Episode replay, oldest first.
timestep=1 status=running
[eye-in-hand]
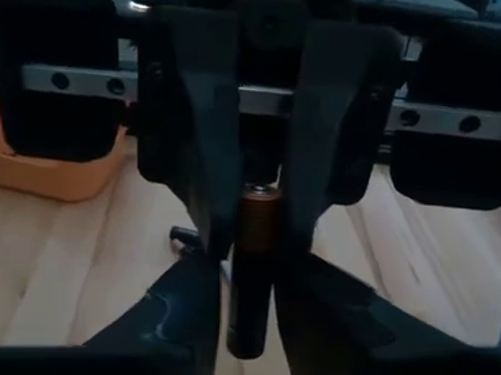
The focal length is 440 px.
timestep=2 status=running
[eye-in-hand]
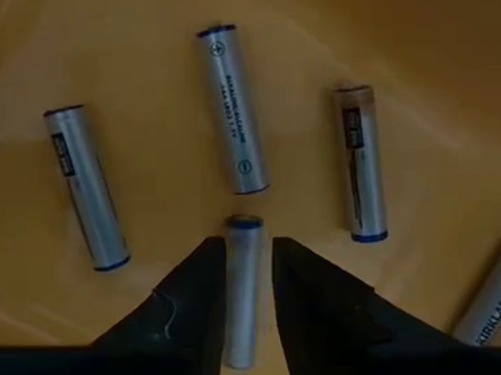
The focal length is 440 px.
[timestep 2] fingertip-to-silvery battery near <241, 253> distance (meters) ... 0.016
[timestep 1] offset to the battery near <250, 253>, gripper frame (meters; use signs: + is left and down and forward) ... [-0.001, -0.006, -0.010]
